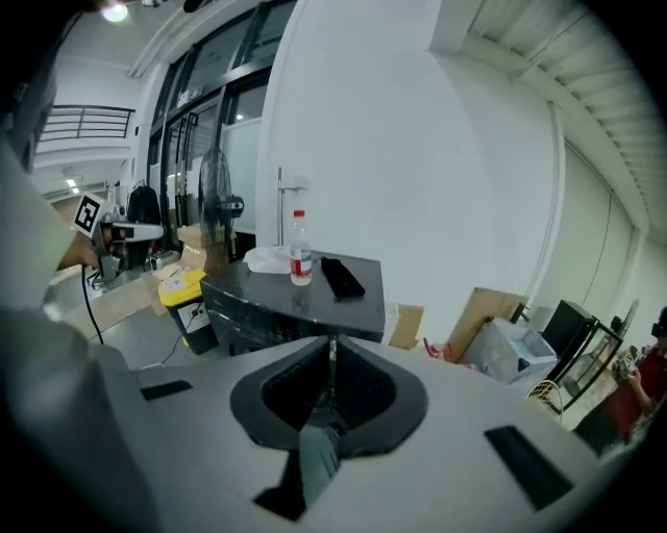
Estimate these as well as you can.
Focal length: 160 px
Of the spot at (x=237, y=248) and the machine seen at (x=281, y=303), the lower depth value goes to the machine seen at (x=281, y=303).
